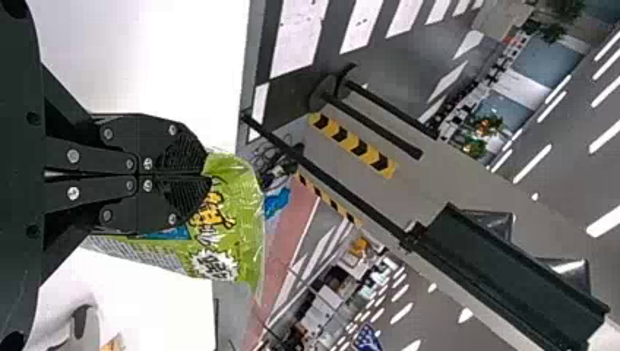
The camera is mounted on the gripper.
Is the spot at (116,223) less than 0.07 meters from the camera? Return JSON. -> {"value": false}
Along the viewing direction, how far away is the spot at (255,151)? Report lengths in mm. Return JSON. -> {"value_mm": 2194}
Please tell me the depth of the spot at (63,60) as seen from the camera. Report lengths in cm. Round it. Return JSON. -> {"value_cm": 28}
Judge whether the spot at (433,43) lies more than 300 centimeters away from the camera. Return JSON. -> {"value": true}
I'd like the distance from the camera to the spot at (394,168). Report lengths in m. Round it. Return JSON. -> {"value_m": 2.29}
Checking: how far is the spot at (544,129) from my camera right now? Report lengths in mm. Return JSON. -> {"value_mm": 8934}
